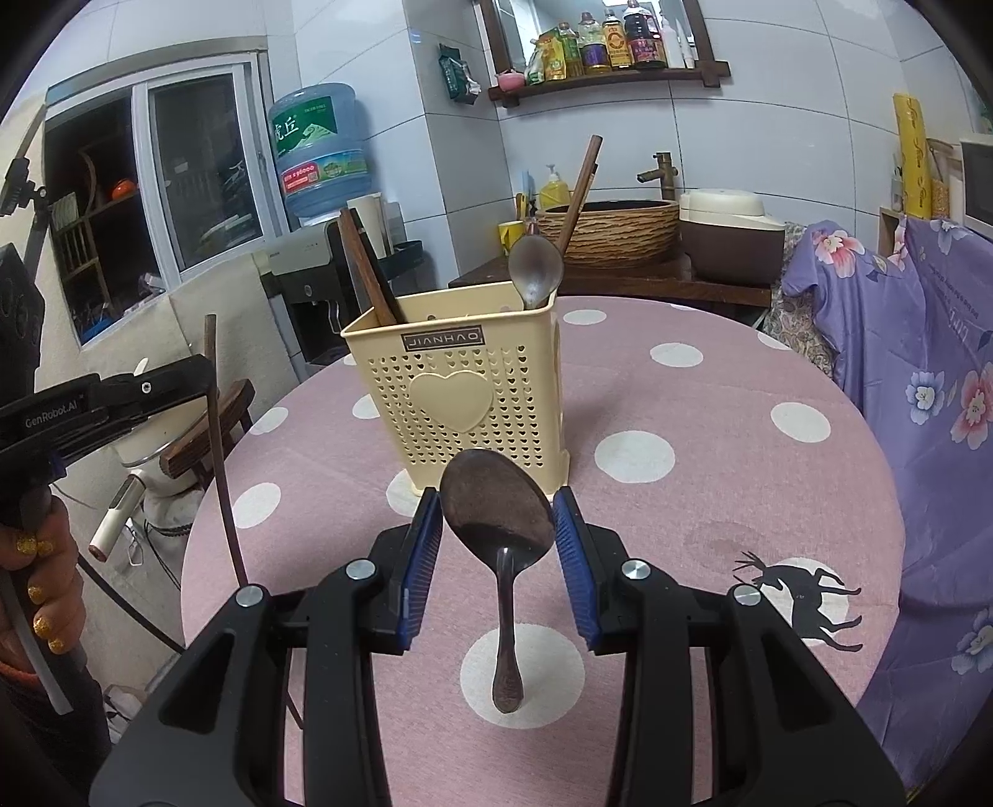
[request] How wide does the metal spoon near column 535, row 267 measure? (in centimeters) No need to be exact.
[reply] Maybe 3 centimeters.
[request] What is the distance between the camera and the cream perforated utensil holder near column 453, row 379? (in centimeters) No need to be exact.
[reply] Depth: 24 centimeters.
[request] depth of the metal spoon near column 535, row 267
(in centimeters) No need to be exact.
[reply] It's roughly 22 centimeters from the lens.
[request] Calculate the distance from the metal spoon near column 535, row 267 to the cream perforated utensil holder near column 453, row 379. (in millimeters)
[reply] Around 86 millimeters.
